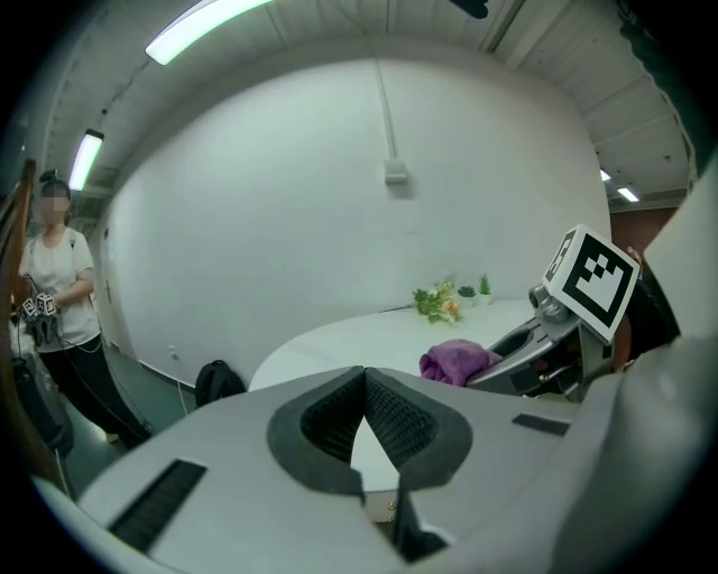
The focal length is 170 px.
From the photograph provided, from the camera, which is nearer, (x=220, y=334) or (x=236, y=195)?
(x=236, y=195)

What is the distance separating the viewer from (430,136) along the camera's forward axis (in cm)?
58.8

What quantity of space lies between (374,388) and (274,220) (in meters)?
0.810

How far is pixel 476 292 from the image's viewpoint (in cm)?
65.3

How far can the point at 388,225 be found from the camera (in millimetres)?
673

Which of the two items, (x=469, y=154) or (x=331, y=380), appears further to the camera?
(x=469, y=154)

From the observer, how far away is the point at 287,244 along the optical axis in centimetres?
71.1

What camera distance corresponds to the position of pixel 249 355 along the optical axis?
82.5cm

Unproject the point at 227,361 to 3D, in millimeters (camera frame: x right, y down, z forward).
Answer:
(-839, 483, 846)

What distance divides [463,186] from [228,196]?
114.3 cm

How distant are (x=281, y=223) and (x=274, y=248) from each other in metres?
0.116

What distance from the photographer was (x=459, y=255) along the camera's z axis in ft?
2.207

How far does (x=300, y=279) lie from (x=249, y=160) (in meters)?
0.673

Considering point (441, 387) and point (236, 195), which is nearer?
point (441, 387)

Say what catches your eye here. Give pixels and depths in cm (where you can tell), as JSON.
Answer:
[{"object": "cloth", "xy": [454, 362], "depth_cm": 13.9}, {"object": "person", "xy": [65, 267]}]

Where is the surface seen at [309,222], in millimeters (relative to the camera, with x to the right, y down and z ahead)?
(-224, -270, 690)

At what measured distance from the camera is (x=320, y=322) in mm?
754

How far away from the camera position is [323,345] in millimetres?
453
